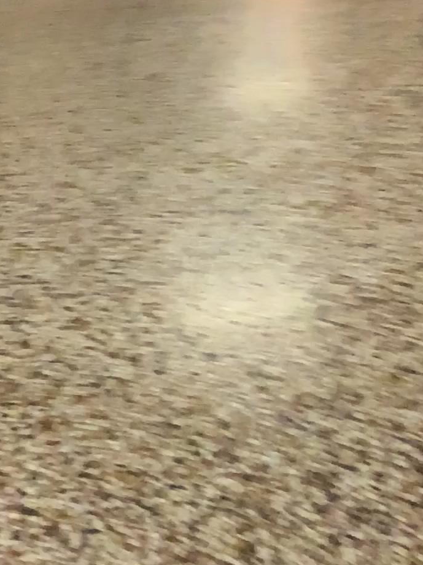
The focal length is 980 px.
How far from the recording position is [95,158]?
9.33 ft

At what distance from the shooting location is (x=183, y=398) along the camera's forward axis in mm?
1902

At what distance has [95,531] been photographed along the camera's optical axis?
163 centimetres

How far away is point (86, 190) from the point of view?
2.68 meters

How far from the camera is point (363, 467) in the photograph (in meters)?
1.70

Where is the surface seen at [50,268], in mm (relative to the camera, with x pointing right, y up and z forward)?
(-387, 32, 2344)

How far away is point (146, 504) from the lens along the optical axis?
167cm

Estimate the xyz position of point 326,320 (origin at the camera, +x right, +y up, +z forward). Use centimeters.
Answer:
(24, -8, 208)

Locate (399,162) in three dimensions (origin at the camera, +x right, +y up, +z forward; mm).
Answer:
(505, 319, 2665)

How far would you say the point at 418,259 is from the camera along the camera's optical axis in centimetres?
225

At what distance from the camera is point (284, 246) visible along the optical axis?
236cm

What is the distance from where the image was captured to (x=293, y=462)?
1721 mm
